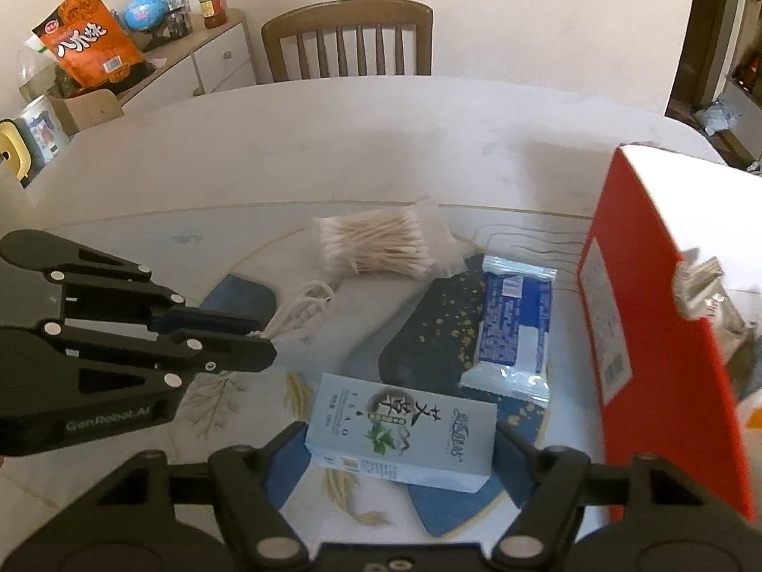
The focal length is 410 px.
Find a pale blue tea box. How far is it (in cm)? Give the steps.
Location: (403, 431)
Opposite edges: (310, 417), (493, 452)
Apparent span = √((493 − 310)² + (452 − 417)²) = 186 px
Real span ≈ 5.9 cm
Depth = focal length × real span / apparent span = 410 × 5.9 / 186 = 13.0 cm
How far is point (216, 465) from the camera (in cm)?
8.4
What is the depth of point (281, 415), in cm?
21.1
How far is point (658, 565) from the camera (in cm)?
4.7
